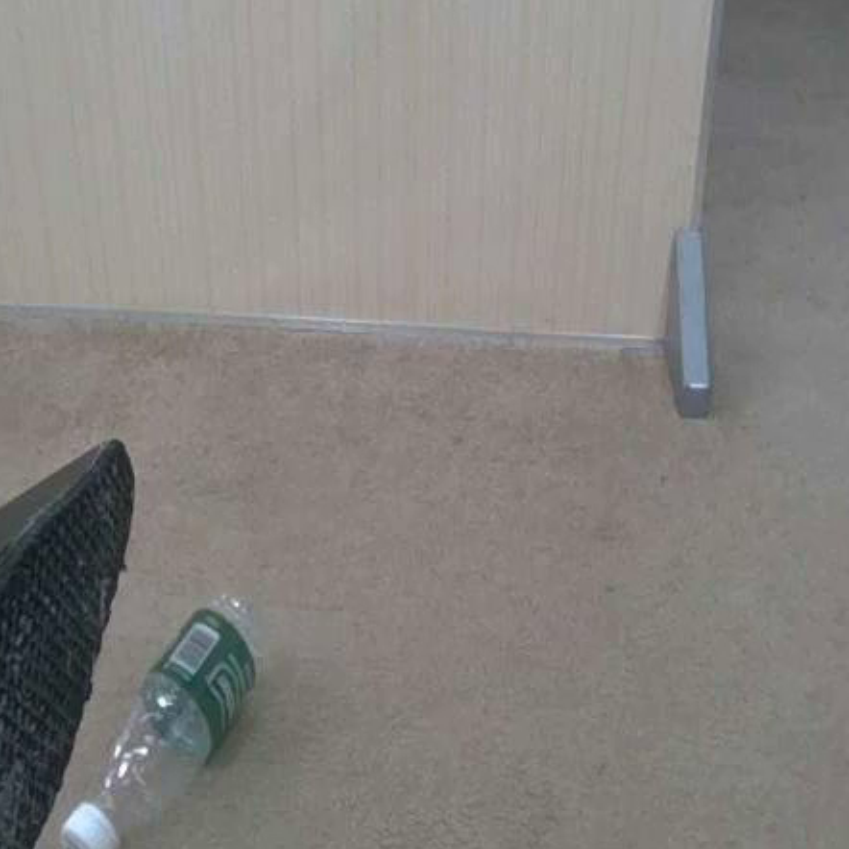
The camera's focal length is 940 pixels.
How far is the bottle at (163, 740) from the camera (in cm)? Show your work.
Actual span ~ 5.7 cm
Endpoints: (129, 719), (204, 766)
Span in the image = sqrt((204 - 129)**2 + (766 - 719)**2) = 89 px
Distance from the camera = focal length * actual span / span in the image = 940 * 5.7 / 89 = 60.2 cm
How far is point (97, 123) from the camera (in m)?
1.039
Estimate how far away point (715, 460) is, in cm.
90.2
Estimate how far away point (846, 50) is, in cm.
217.6
